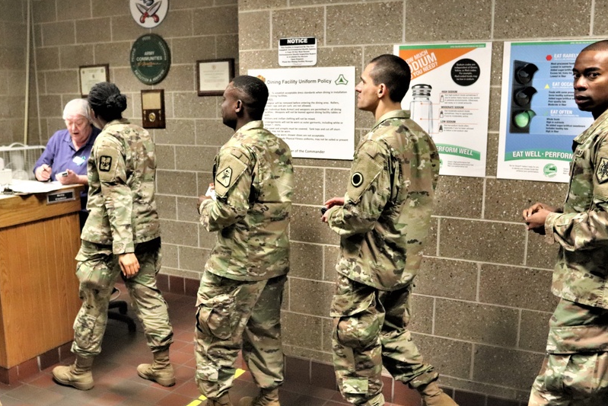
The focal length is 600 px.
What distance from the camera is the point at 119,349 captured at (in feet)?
12.8

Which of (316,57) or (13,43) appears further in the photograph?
(13,43)

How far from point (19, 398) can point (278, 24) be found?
96.4 inches

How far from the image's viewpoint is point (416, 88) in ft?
9.77

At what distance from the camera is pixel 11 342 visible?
10.8 ft

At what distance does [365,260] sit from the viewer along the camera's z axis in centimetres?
258

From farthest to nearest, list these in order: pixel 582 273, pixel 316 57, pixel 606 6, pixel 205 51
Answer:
1. pixel 205 51
2. pixel 316 57
3. pixel 606 6
4. pixel 582 273

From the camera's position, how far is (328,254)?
10.7 ft

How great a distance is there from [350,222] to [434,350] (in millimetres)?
1009

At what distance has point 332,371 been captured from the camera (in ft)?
10.9

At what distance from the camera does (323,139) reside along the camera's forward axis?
10.5 ft

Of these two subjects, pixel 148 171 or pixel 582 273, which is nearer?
pixel 582 273

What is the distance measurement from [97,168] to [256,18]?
1181 mm

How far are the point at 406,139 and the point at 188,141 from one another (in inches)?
107

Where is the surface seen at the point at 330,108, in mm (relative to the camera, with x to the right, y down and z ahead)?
(138, -492, 3172)

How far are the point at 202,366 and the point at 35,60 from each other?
3990mm

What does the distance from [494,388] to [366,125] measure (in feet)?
4.76

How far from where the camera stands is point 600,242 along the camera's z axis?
1.97 m

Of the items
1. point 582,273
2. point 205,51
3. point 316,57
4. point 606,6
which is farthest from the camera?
point 205,51

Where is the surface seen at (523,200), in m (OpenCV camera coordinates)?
(1.00, -0.01, 2.80)

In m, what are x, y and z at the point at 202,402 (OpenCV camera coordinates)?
(-0.54, 1.07, 3.19)

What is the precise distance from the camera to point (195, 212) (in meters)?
4.89

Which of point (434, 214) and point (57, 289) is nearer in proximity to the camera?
point (434, 214)
